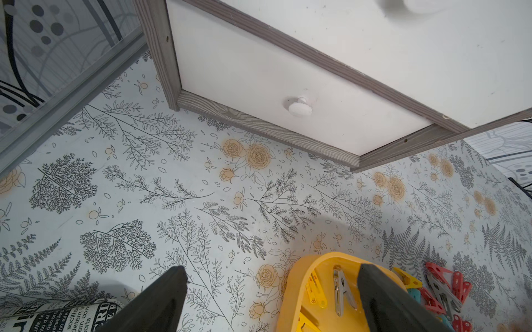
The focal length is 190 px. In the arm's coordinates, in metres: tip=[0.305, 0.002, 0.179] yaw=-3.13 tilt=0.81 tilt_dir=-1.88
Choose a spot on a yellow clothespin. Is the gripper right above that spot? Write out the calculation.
Yellow clothespin: at (314, 291)
Going straight down, the gripper lands at: (230, 244)
Error right in the image ≈ 0.115 m
Error up in the image ≈ -0.060 m
Image right, in the arm's axes = (cos(yaw), sin(yaw)) = (cos(-3.13), sin(-3.13)) = (-1.000, -0.012)
Image up, in the arm's axes = (-sin(yaw), cos(yaw)) = (0.012, -1.000)
Move = error right × image right + error up × image up = 0.115 × (-1.000, -0.012) + (-0.060) × (0.012, -1.000) = (-0.116, 0.059) m
Target = tip + move = (0.305, 0.002) + (-0.116, 0.059) = (0.189, 0.061) m
Distance to move = √((-0.116)² + 0.059²) = 0.130 m
Lined up (within 0.02 m)? 0.130 ≥ 0.02, so no
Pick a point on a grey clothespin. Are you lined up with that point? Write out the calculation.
Grey clothespin: at (342, 289)
Going straight down, the gripper lands at: (230, 244)
Error right in the image ≈ 0.161 m
Error up in the image ≈ -0.062 m
Image right, in the arm's axes = (cos(yaw), sin(yaw)) = (cos(-3.13), sin(-3.13)) = (-1.000, -0.012)
Image up, in the arm's axes = (-sin(yaw), cos(yaw)) = (0.012, -1.000)
Move = error right × image right + error up × image up = 0.161 × (-1.000, -0.012) + (-0.062) × (0.012, -1.000) = (-0.162, 0.060) m
Target = tip + move = (0.305, 0.002) + (-0.162, 0.060) = (0.143, 0.062) m
Distance to move = √((-0.162)² + 0.060²) = 0.173 m
Lined up (within 0.02 m)? 0.173 ≥ 0.02, so no
